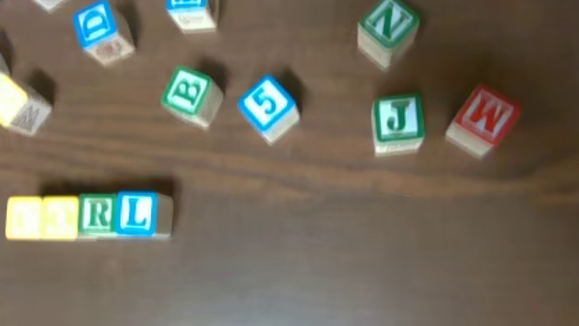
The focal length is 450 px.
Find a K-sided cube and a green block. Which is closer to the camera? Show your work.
K-sided cube: at (482, 124), depth ≈ 28.0 cm
Green block: at (97, 212), depth ≈ 32.1 cm
Depths: 28.0 < 32.1
Closer to the camera: K-sided cube
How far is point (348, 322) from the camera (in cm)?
31.5
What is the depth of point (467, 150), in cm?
30.9
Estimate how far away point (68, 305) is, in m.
0.354
